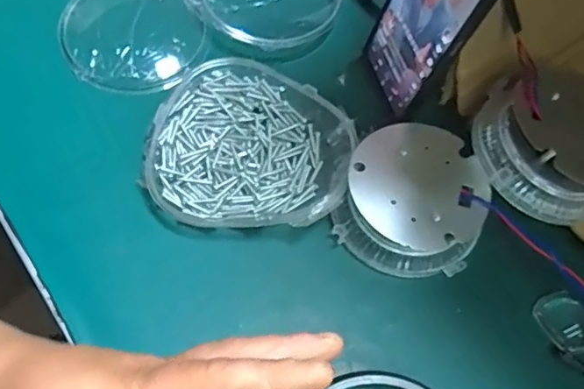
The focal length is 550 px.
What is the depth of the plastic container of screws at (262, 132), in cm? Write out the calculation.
Edges: (146, 142), (357, 142)
Actual span ≈ 15.9 cm
Span in the image = 357 − 146 = 211 px
Distance = focal length × actual span ÷ span in the image = 550 × 15.9 ÷ 211 = 41.4 cm
